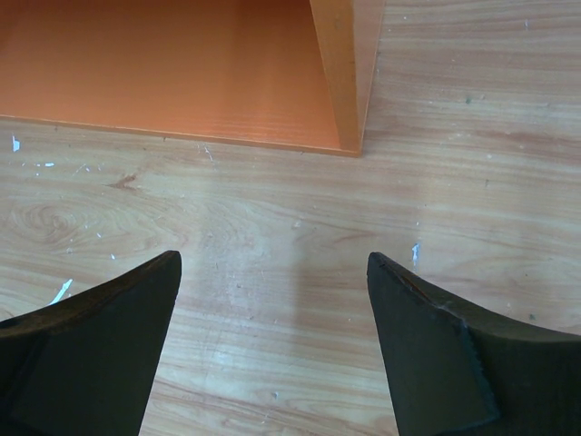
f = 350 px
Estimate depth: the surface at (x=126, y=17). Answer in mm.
276mm

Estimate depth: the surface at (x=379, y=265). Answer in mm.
132mm

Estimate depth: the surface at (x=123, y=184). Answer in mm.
268mm

